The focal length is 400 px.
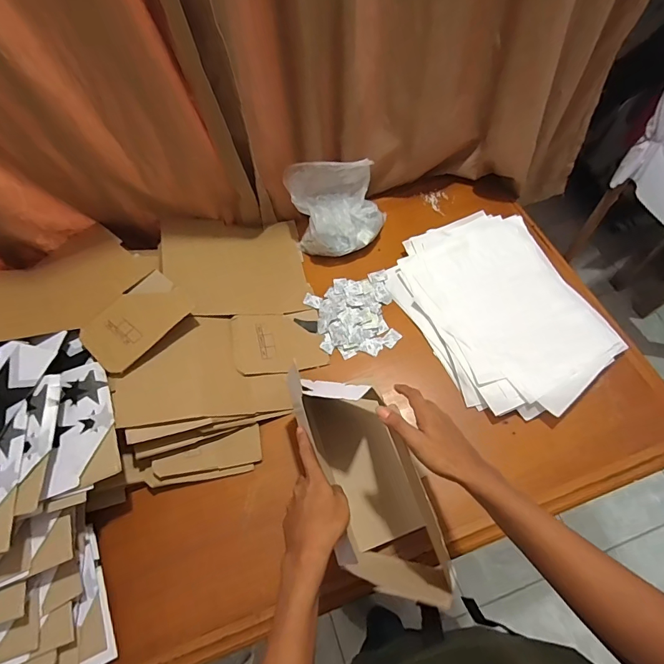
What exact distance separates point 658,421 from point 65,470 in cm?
100.7

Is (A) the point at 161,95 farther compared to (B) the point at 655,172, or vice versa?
(B) the point at 655,172

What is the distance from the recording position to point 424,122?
861 millimetres

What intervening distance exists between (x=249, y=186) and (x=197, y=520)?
652mm

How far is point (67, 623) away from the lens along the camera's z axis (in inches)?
24.38

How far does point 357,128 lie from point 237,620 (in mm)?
935

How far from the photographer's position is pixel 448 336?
80.6cm

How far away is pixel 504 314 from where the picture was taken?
0.814 m

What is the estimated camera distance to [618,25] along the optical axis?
2.540ft

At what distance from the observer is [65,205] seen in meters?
0.862

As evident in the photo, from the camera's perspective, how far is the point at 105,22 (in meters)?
0.545

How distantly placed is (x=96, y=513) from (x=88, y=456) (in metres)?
0.152

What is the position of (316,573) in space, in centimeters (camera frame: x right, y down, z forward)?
(-1.6, 25.3, 42.3)

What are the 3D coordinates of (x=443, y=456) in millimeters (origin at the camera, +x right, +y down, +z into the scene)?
(129, 144, 467)

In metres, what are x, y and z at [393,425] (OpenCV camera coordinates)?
(0.074, 0.113, 0.488)

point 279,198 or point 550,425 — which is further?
point 279,198

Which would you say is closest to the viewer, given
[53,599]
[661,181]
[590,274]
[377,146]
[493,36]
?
[53,599]

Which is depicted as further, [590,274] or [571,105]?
[590,274]

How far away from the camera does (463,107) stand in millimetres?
863

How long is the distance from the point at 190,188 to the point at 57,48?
0.305 m

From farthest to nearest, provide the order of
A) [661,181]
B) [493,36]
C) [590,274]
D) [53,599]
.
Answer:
[590,274] > [661,181] > [493,36] > [53,599]

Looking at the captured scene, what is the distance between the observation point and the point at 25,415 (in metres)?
0.614

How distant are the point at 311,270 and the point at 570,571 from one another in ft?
2.374
